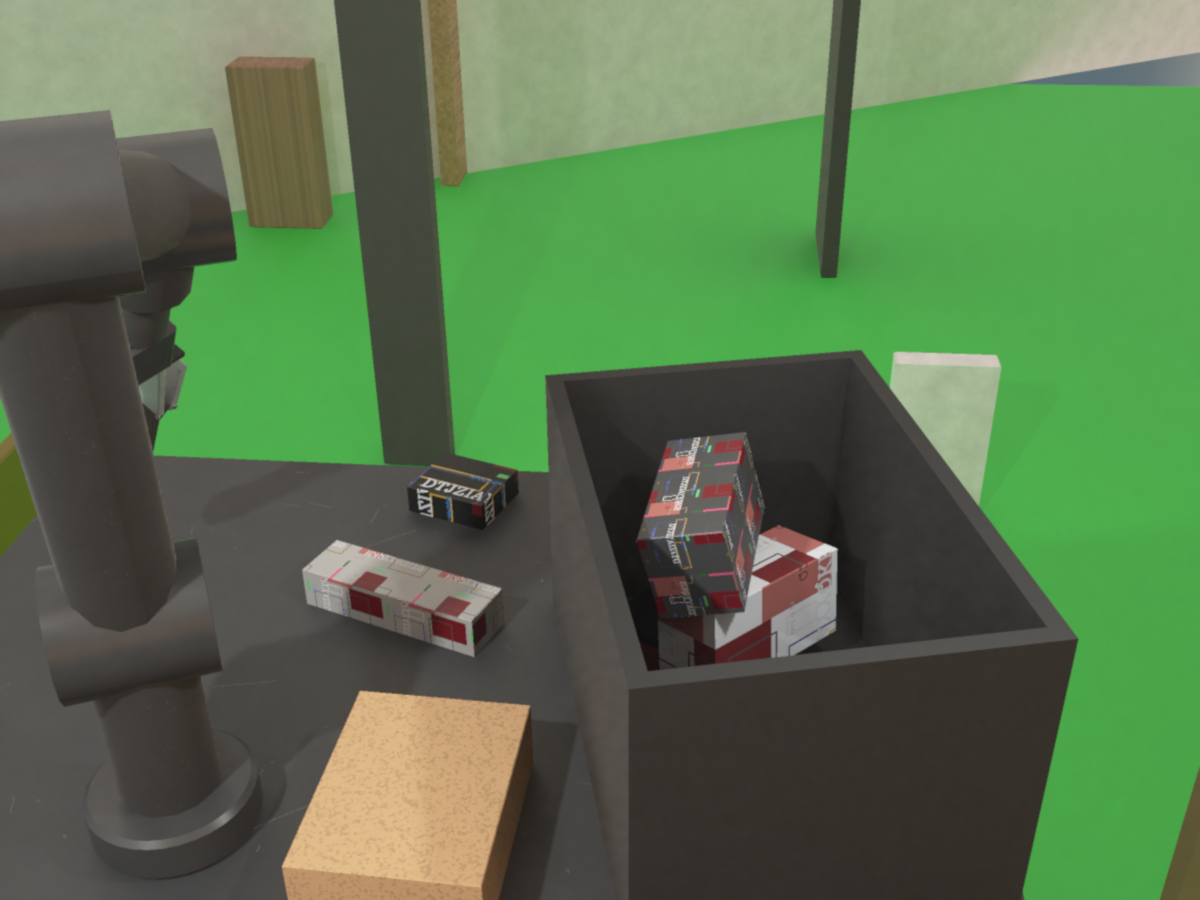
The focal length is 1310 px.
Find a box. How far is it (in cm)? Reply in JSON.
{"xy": [463, 490], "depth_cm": 124.9}
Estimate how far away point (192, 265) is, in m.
0.882
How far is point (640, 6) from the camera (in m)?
4.419
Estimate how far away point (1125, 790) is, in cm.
193.4
